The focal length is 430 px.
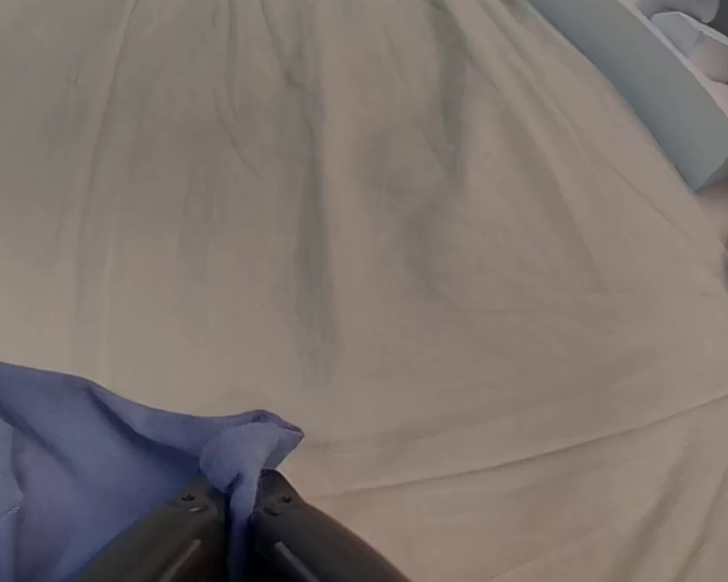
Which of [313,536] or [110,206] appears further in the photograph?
[110,206]

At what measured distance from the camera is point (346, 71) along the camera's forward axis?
0.209 m

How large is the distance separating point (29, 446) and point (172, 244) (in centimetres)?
8.4

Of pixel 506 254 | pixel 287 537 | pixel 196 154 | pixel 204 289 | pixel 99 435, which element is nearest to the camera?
pixel 287 537

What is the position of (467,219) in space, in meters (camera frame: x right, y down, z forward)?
(0.045, -0.030, 0.182)

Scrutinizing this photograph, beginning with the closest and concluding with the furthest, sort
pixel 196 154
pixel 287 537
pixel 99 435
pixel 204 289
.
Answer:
pixel 287 537
pixel 99 435
pixel 204 289
pixel 196 154

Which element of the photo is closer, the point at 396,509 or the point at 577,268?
the point at 396,509

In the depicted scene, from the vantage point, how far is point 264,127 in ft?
0.574

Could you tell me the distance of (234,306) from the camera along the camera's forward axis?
13.6 centimetres

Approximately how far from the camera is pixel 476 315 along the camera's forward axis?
0.162m

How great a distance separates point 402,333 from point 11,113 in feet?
0.661

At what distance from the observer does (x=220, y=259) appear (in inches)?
5.59

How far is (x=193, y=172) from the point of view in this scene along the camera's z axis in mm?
155

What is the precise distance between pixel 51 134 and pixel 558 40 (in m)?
0.380

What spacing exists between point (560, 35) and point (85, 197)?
0.390 m

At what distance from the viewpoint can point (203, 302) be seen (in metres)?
0.134

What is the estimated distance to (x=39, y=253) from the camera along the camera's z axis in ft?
0.401

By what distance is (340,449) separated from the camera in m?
0.126

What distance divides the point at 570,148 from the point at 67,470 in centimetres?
28.5

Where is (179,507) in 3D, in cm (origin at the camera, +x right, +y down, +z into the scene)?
(-3.7, 4.7, 7.8)

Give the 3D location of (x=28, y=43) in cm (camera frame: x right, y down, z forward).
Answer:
(-18.1, -15.0, 16.8)

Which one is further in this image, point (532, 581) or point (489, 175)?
point (489, 175)

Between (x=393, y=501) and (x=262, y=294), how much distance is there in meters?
0.079
